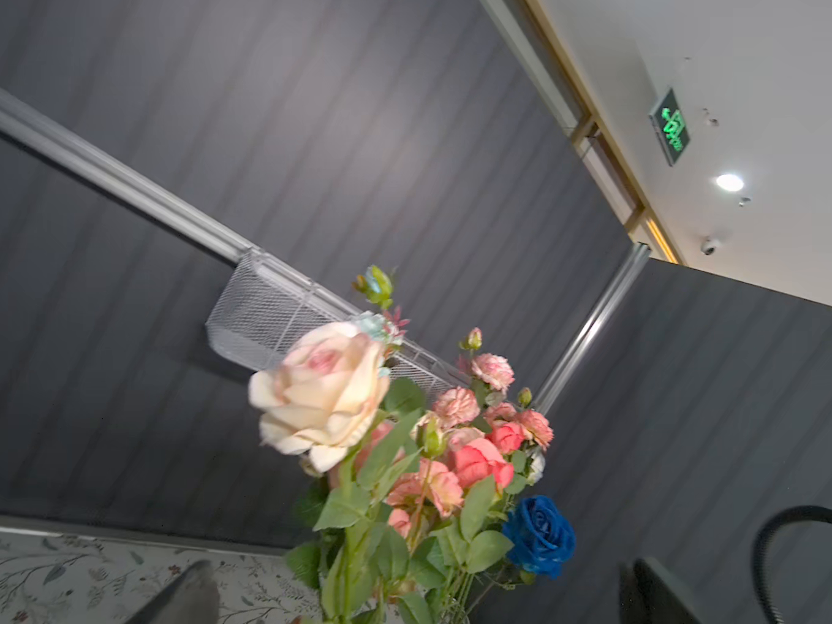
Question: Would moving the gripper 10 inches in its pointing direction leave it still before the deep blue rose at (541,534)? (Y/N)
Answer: N

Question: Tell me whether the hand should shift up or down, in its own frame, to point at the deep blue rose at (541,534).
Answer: Go down.

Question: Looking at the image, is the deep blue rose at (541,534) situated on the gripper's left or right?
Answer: Pretty sure it's right.

